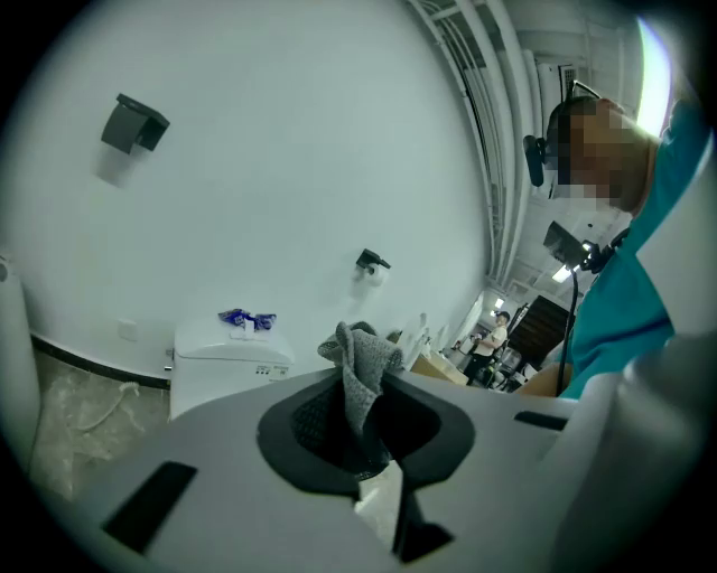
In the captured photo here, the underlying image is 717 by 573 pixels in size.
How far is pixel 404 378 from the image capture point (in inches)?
3.26

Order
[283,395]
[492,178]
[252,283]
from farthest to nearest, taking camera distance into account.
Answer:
[492,178] > [252,283] > [283,395]

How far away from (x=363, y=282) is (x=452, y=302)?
7.197 ft

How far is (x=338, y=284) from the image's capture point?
0.904 meters

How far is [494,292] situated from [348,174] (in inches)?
221.47

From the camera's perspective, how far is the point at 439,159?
3.054 feet

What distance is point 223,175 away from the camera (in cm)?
39.2

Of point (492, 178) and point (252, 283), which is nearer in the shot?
point (252, 283)

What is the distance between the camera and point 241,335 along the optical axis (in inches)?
16.38

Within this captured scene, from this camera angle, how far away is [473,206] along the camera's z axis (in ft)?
5.090

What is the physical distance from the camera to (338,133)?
537mm

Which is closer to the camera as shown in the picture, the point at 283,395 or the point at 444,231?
the point at 283,395

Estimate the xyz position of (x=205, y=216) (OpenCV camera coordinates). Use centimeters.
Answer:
(-48.9, -22.1, 41.3)

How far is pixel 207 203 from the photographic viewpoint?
40.1 cm

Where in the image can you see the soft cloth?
(361, 362)

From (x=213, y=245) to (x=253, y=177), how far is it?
0.268m

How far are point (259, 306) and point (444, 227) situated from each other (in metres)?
1.483

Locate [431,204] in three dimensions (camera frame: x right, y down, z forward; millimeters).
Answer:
(534, -581, 1091)
